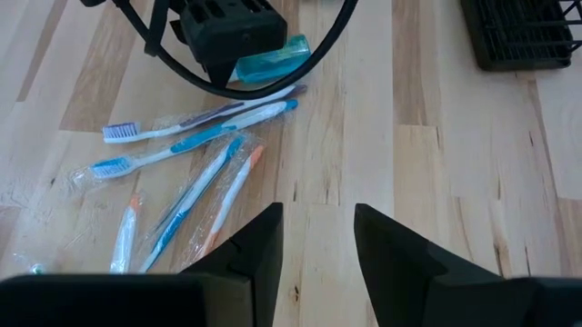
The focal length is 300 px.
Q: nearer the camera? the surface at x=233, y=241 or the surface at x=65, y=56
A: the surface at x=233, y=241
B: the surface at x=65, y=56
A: A
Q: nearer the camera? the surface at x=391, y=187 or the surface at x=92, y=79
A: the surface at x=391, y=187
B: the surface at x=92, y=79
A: A
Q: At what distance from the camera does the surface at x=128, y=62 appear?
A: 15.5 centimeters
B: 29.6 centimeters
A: B
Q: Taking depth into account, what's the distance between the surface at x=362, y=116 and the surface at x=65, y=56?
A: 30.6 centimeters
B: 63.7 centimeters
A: A
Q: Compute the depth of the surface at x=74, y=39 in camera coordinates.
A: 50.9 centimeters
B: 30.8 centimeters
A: B
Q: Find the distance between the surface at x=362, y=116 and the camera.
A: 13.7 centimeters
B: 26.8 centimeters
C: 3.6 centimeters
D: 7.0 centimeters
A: B
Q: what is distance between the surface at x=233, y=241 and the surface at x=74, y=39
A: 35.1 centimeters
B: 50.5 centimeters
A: A
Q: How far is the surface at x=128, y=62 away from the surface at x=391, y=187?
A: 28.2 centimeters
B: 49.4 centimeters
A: A
